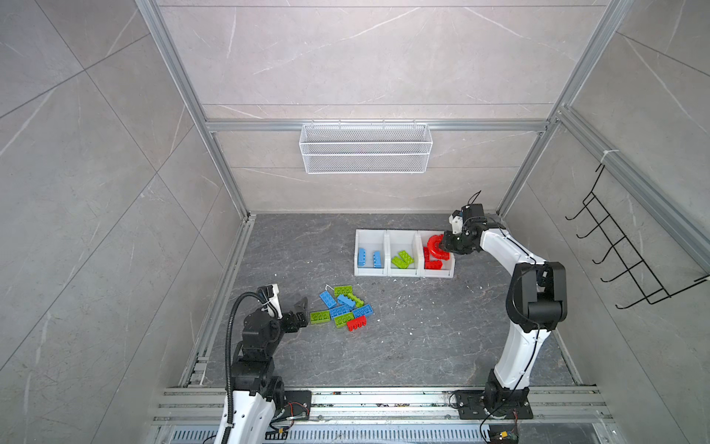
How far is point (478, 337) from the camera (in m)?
0.877
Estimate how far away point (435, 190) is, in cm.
118.3
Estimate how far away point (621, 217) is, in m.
0.708
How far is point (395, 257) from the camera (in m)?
1.070
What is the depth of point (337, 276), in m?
1.018
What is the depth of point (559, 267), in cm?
53.7
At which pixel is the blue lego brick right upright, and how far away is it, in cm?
(362, 252), 105.1 cm
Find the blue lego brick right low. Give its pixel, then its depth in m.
(377, 259), 1.031 m
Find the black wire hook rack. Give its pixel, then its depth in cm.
(618, 242), 68.8 cm
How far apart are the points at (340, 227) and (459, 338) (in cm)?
63.0
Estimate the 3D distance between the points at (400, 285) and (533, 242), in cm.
58.5
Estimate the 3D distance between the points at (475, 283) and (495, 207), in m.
0.458
